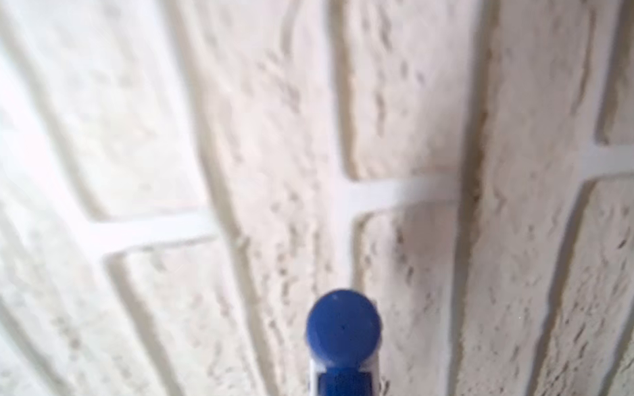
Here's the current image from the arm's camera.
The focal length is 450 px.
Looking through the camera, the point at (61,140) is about 146 mm away.
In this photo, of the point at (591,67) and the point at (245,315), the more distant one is the point at (245,315).
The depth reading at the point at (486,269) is 188 mm.
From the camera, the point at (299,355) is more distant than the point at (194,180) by 48 mm.
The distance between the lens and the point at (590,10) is 141 mm.
